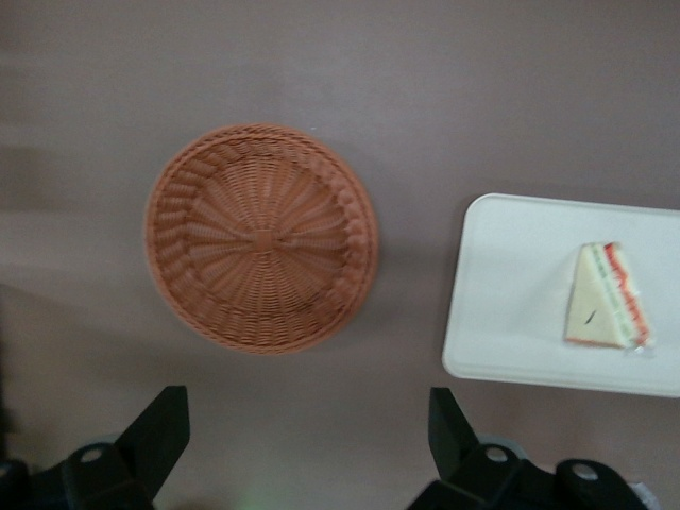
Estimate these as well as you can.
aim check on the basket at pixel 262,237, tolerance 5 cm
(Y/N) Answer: N
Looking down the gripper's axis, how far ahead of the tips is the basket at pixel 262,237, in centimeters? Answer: Approximately 39.6 cm.
